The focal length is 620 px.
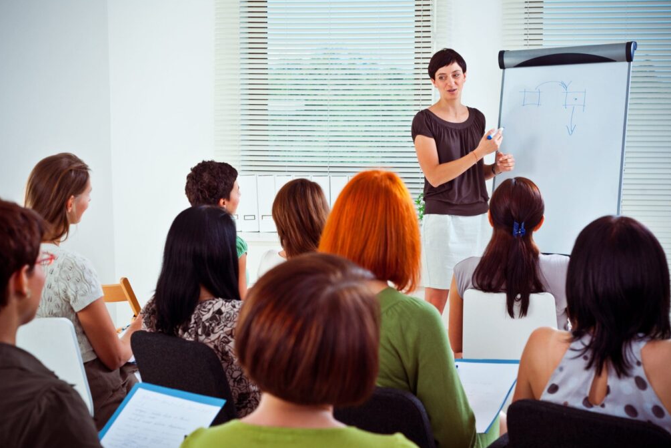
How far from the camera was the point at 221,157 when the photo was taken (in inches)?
184

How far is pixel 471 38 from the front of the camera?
436 centimetres

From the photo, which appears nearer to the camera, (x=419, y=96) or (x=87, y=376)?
(x=87, y=376)

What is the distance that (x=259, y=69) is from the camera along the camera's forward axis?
4653 mm

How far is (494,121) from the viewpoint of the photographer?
434 cm

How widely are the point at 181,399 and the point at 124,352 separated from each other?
3.15 ft

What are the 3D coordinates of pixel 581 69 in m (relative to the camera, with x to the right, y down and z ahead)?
(1.47, -0.92, 3.68)

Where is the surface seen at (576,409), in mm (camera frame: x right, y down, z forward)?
(438, 336, 1123)

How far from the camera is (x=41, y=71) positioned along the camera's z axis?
3952 millimetres

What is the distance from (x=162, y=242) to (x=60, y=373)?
296 centimetres

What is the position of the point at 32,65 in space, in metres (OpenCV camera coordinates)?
(-1.89, -0.99, 3.87)

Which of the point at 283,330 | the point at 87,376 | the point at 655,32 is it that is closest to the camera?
the point at 283,330

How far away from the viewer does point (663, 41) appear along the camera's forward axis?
14.2 ft

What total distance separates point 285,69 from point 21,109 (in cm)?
182

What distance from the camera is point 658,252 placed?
1312mm

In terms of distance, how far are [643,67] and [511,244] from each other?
2.82 m

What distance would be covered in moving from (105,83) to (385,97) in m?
2.09

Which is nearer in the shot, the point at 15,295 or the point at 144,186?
the point at 15,295

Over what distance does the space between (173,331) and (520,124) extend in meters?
2.73

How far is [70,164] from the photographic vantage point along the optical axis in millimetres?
2255

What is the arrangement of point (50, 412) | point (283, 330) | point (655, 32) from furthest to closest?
point (655, 32) → point (50, 412) → point (283, 330)

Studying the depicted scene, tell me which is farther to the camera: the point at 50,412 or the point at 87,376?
the point at 87,376

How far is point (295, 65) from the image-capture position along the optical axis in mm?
4625
